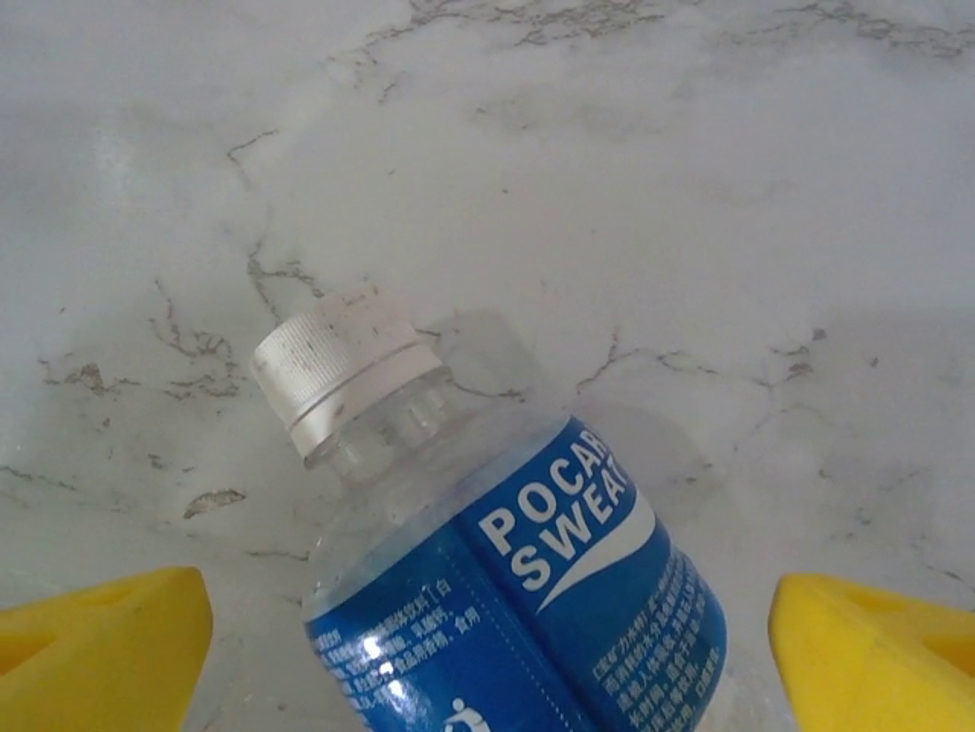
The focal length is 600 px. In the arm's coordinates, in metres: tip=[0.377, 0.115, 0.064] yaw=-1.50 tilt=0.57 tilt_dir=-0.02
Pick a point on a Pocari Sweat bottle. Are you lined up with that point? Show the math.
Pocari Sweat bottle: at (518, 610)
Going straight down, the gripper lands at: (491, 602)
Gap right in the picture ~ 0.003 m
Gap up in the picture ~ 0.002 m
Picture right, in the arm's axes = (cos(yaw), sin(yaw)) = (cos(-1.50), sin(-1.50)) = (0.071, -0.997)
Picture up, in the arm's axes = (-sin(yaw), cos(yaw)) = (0.997, 0.071)
Move = gap right * picture right + gap up * picture up = 0.003 * (0.071, -0.997) + 0.002 * (0.997, 0.071) = (0.002, -0.003) m
New position = tip + move = (0.377, 0.115) + (0.002, -0.003) = (0.379, 0.112) m
Distance to move = sqrt(0.002**2 + (-0.003)**2) = 0.004 m
Lined up (within 0.02 m)? 0.004 < 0.02, so yes
